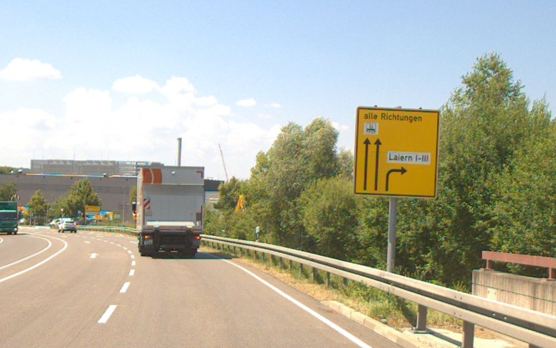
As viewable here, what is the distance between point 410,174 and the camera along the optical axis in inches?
845

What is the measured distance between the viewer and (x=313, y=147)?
69871 millimetres

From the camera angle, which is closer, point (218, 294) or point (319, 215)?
point (218, 294)

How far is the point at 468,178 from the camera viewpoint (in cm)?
3445

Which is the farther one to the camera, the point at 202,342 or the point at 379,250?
the point at 379,250

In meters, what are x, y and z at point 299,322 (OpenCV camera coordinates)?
(0.34, 2.19, 13.83)

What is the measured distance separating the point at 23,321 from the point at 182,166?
897 inches

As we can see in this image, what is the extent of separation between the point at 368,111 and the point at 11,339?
12069mm

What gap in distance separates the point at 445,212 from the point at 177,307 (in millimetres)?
20899

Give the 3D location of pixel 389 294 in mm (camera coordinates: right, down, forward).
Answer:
(1796, 1861, 14518)

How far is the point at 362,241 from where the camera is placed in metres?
47.9

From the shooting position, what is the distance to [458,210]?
34259mm

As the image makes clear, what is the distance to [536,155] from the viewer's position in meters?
30.7

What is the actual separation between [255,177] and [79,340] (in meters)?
60.8

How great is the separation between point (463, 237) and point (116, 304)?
858 inches

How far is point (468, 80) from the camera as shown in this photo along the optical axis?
38.5 meters

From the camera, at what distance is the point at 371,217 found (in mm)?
47200

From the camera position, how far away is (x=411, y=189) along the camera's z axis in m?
21.4

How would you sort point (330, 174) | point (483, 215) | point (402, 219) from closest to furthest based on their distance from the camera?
1. point (483, 215)
2. point (402, 219)
3. point (330, 174)

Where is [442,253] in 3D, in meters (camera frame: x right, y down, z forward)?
(6.67, 3.08, 36.63)

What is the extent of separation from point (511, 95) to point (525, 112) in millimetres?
2249

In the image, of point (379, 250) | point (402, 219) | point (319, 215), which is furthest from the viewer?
point (319, 215)

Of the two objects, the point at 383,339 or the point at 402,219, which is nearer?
the point at 383,339
